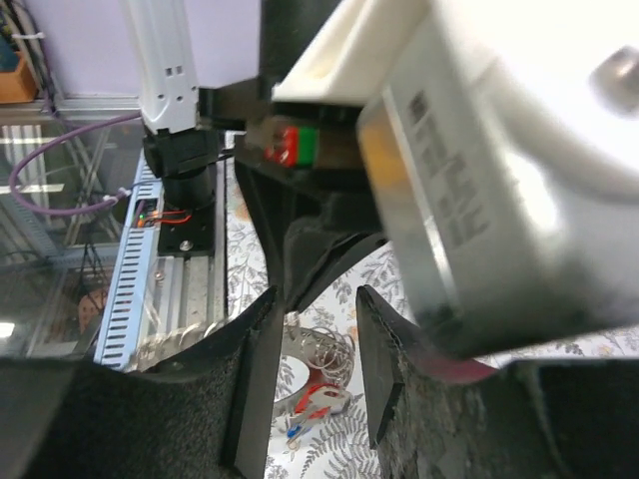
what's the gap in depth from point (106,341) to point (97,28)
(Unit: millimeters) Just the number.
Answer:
231
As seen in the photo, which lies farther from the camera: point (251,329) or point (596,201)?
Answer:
point (251,329)
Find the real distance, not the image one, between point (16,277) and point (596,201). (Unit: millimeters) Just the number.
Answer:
564
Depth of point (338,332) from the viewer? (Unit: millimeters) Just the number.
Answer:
441
